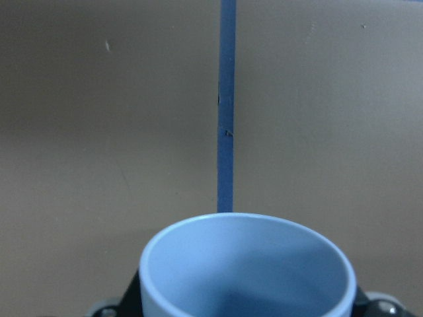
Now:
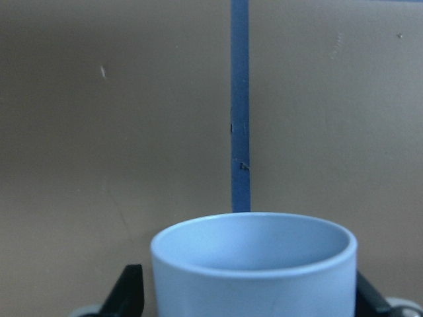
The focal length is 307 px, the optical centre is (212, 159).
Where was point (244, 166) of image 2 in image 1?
[228, 133]
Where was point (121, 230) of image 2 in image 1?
[122, 185]
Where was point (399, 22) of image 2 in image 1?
[363, 14]
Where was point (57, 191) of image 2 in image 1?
[66, 150]
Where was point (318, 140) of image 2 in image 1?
[292, 112]
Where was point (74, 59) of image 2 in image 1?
[81, 33]
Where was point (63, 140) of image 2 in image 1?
[70, 106]
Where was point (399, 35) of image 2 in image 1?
[363, 26]
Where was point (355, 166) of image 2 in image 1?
[322, 135]
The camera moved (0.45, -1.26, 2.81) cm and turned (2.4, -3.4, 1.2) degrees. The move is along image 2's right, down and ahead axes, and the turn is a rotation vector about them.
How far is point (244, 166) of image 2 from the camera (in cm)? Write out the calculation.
In image 1: (228, 133)
Lens distortion: small
Corrected for the turn = (228, 133) rotated by (-2.4, 3.4, -1.2) degrees = (246, 145)
Shift in y = 145 − 166 = -21 px
Pixels from centre = 145 − 159 = -14 px
Depth = (focal length × move down − pixels from centre × move ahead) / shift = (307 × (-1.26) − (-14) × 2.81) / (-21) = (-386.82 − (-39.34)) / (-21) = -347.48 / (-21) = 16.5 cm
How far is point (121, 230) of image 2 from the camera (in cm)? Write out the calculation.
In image 1: (122, 185)
Lens distortion: small
Corrected for the turn = (122, 185) rotated by (-2.4, 3.4, -1.2) degrees = (142, 199)
Shift in y = 199 − 230 = -31 px
Pixels from centre = 199 − 159 = 40 px
Depth = (focal length × move down − pixels from centre × move ahead) / shift = (307 × (-1.26) − 40 × 2.81) / (-31) = (-386.82 − 112.4) / (-31) = -499.22 / (-31) = 16.1 cm
